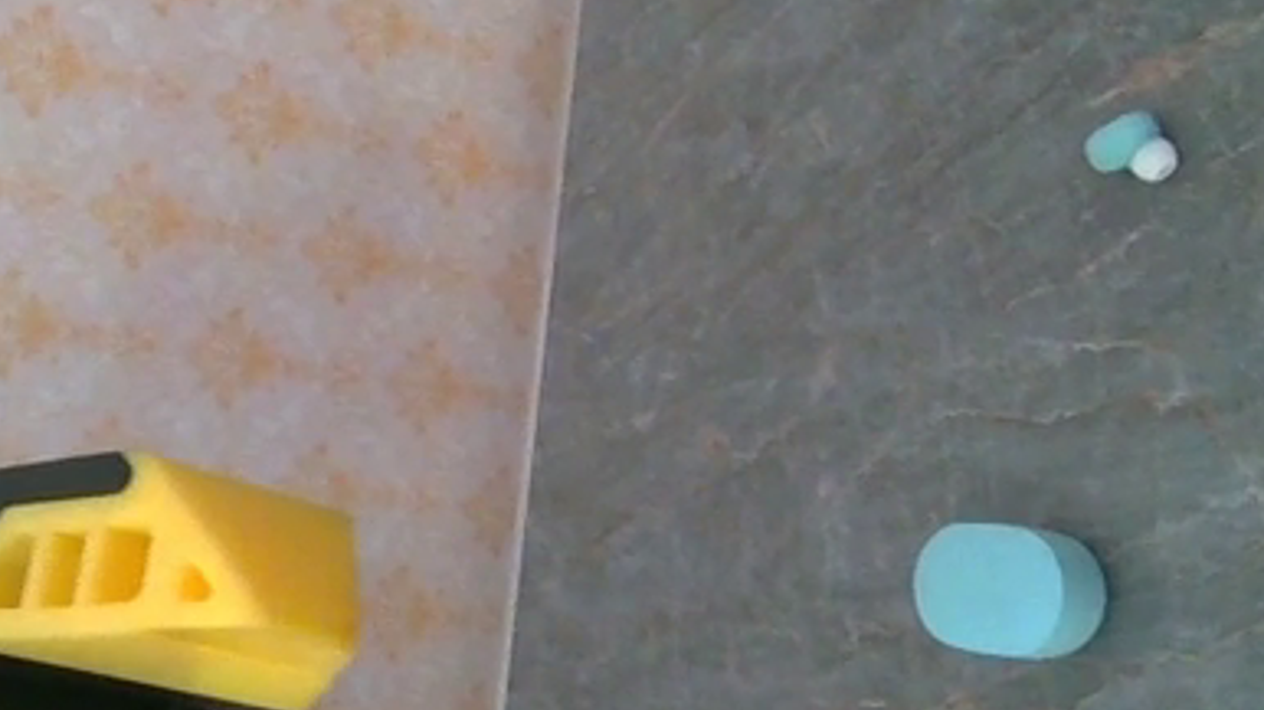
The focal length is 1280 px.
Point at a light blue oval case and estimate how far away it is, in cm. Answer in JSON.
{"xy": [1006, 590], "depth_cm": 38.7}
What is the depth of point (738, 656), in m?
0.542
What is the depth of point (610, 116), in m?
0.686
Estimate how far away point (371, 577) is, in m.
0.788
